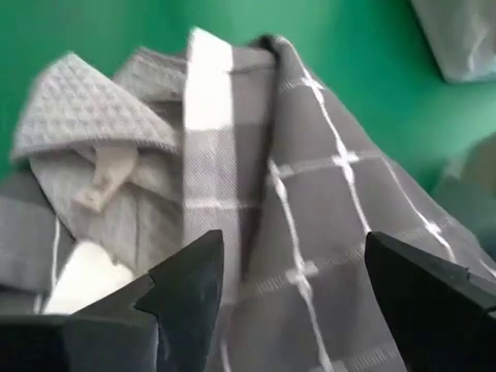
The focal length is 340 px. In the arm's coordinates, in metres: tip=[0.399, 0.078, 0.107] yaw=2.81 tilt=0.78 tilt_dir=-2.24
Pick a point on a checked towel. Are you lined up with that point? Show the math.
Checked towel: at (316, 257)
Where the gripper would land if it went straight down: (289, 249)
Error right in the image ≈ 0.009 m
Error up in the image ≈ -0.002 m
Image right, in the arm's axes = (cos(yaw), sin(yaw)) = (cos(2.81), sin(2.81)) = (-0.946, 0.326)
Image up, in the arm's axes = (-sin(yaw), cos(yaw)) = (-0.326, -0.946)
Move = error right × image right + error up × image up = 0.009 × (-0.946, 0.326) + (-0.002) × (-0.326, -0.946) = (-0.008, 0.005) m
Target = tip + move = (0.399, 0.078) + (-0.008, 0.005) = (0.391, 0.083) m
Distance to move = √((-0.008)² + 0.005²) = 0.009 m
Lined up (within 0.02 m)? 0.009 < 0.02, so yes
